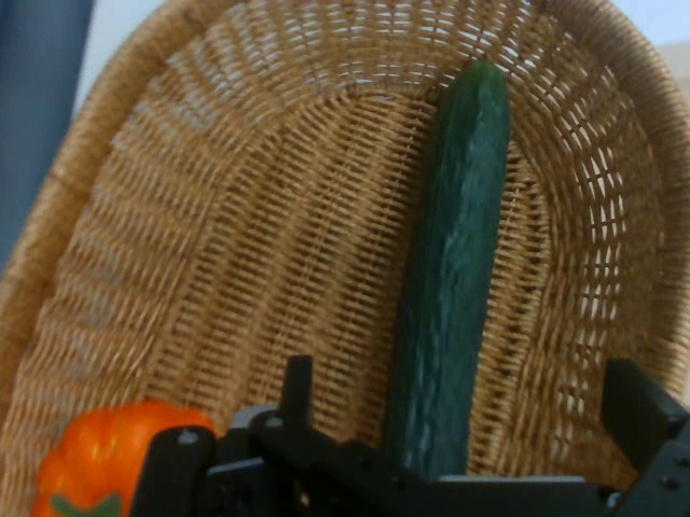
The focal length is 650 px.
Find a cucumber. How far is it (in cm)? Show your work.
Pixel: (453, 280)
Edges: (407, 263), (491, 274)
Apparent size = √((491 − 407)² + (274 − 263)²) = 85 px
Real size ≈ 3.7 cm
Distance = focal length × real size / apparent size = 650 × 3.7 / 85 = 28.3 cm
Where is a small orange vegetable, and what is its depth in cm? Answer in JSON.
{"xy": [109, 458], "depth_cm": 26.1}
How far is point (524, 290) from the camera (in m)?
0.32
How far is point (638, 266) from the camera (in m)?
0.28
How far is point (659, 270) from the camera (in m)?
0.26
